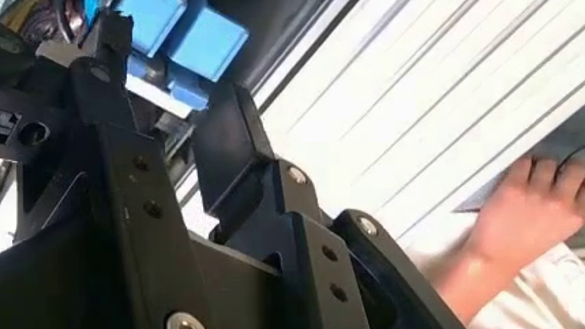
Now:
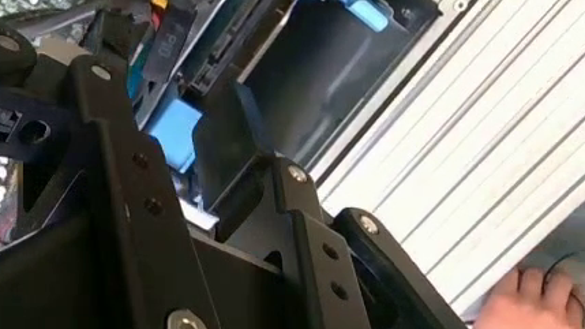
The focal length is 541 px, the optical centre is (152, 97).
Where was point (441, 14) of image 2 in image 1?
out of view
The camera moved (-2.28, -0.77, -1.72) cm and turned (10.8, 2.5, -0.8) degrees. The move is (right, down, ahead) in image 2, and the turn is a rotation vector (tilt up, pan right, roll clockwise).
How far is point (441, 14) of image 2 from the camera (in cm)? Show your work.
Match in image 1: out of view, so can't triangulate
Depth by eye ~ 19.9 cm
